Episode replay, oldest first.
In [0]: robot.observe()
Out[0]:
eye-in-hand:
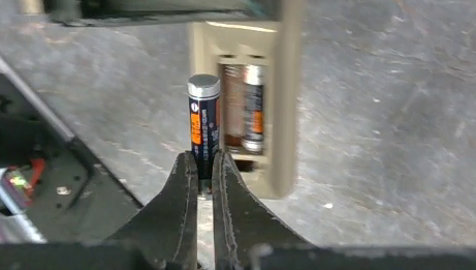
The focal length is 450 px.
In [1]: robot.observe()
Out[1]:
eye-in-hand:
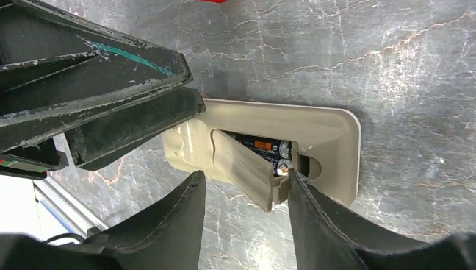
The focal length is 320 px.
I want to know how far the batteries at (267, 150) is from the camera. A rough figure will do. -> It's roughly 16 centimeters from the lens.
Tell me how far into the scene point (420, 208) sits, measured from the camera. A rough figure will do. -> Looks like 14 centimeters.
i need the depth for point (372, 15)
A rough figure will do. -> That's 14 centimeters.
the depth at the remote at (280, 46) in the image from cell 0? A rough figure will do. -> I'd say 19 centimeters.
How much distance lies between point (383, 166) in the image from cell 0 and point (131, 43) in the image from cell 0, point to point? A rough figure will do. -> Around 28 centimeters.
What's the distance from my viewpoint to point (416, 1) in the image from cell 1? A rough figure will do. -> About 12 centimeters from the camera.
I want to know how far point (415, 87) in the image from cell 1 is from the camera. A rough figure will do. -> Estimated at 13 centimeters.
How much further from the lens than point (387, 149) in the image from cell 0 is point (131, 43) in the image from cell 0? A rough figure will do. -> Around 10 centimeters, I think.
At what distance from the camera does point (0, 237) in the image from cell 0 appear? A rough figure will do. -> That's 53 centimeters.
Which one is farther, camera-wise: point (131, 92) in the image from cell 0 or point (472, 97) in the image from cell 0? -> I'd go with point (131, 92) in the image from cell 0.
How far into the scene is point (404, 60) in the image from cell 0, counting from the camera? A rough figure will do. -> 37 centimeters or so.
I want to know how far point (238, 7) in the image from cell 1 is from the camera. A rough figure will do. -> 18 centimeters, roughly.
